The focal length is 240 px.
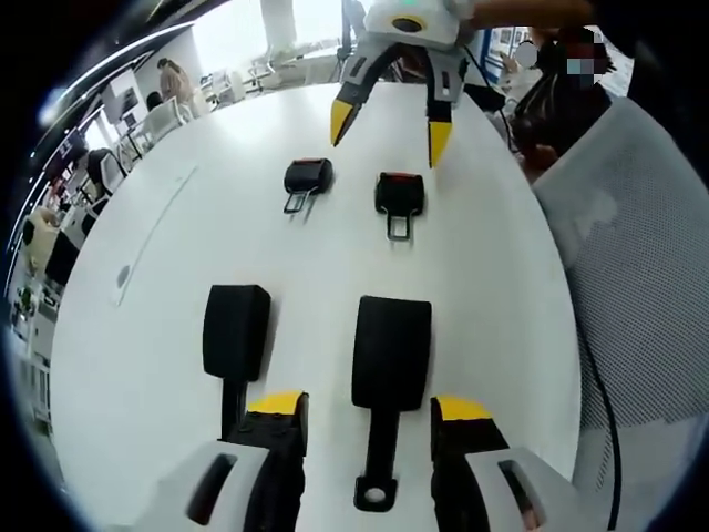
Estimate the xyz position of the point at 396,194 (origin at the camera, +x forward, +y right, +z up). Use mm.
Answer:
(211, 30, 86)

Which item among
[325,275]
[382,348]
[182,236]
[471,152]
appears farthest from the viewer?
[471,152]

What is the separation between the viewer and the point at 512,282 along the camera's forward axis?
188 mm

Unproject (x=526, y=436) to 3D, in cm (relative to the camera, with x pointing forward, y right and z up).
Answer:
(12.5, 13.0, -12.1)

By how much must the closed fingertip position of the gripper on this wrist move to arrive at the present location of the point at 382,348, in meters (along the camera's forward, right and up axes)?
(0.023, 0.007, 0.020)

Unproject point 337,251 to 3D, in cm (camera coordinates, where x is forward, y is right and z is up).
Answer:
(20.8, -2.5, 3.0)

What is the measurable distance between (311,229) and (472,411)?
20.1 cm

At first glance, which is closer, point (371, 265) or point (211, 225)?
point (371, 265)

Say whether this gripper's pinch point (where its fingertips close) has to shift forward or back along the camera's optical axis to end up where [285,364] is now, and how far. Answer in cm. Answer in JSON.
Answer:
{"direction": "forward", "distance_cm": 4.8}

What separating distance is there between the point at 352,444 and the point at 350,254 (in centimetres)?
15.5

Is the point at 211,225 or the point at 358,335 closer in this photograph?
the point at 358,335

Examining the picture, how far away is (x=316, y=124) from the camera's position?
0.339 m

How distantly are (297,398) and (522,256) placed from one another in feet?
0.763

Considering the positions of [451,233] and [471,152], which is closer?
[451,233]

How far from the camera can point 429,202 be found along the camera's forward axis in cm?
23.3

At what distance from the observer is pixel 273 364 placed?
0.164 metres

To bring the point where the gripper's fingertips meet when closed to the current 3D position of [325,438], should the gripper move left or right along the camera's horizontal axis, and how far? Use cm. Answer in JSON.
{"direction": "left", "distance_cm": 3.1}

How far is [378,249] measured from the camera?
207 millimetres

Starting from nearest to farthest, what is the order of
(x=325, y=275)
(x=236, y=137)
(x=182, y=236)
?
(x=325, y=275) < (x=182, y=236) < (x=236, y=137)

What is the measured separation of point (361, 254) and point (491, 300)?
12.1cm

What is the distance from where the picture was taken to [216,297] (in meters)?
0.156

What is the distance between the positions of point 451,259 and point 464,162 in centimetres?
17.3

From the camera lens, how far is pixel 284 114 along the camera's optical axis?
38.4 cm

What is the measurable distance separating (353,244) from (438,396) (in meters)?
0.146

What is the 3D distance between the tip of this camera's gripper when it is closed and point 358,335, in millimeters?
40

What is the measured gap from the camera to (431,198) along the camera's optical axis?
0.236 m

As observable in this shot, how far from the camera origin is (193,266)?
21.0cm
